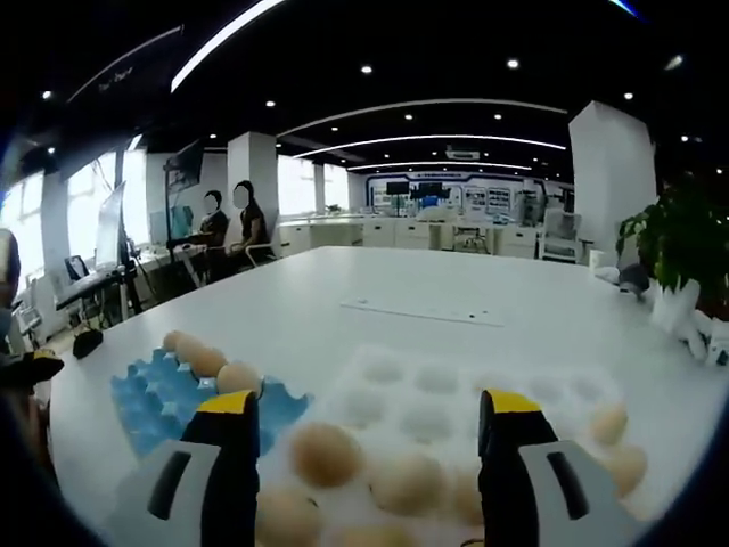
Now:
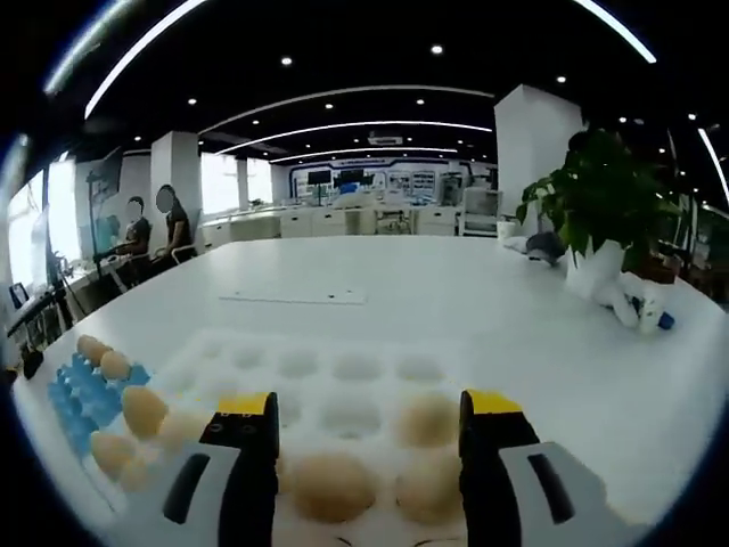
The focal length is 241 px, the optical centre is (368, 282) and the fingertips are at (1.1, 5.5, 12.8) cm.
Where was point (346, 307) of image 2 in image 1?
[483, 327]
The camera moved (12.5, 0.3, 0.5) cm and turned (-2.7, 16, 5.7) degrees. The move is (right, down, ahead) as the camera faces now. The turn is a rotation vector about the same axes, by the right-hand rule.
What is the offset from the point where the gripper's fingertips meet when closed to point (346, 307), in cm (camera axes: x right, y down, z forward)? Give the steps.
Match in image 1: (483, 327)
Lens distortion: too large to triangulate
Depth ≈ 37.5 cm
Right of the camera = (x - centre x) × depth / focal length = (346 - 368) × 37.5 / 241 = -3.4 cm
Down from the camera = (y - centre y) × depth / focal length = (307 - 282) × 37.5 / 241 = 3.9 cm
From the fingertips = (right, down, depth) - fingertips = (-3.4, 3.9, 37.5) - (1.1, 5.5, 12.8) = (-4.5, -1.6, 24.7) cm
Is that point where the fingertips would close? no
